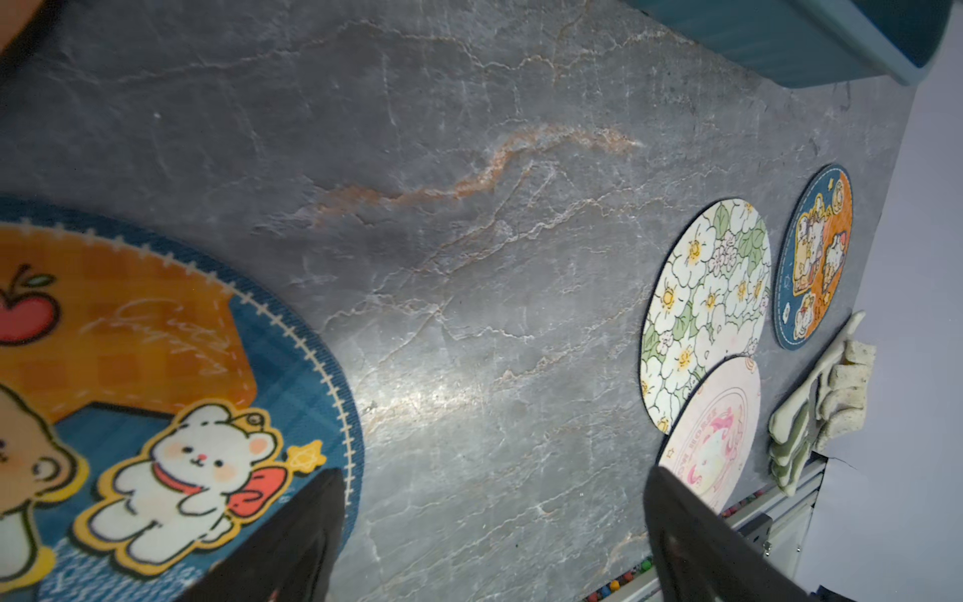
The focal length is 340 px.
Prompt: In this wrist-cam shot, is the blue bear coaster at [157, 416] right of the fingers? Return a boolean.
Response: False

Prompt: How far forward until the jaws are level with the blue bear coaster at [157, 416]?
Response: I'd say 0.7 inches.

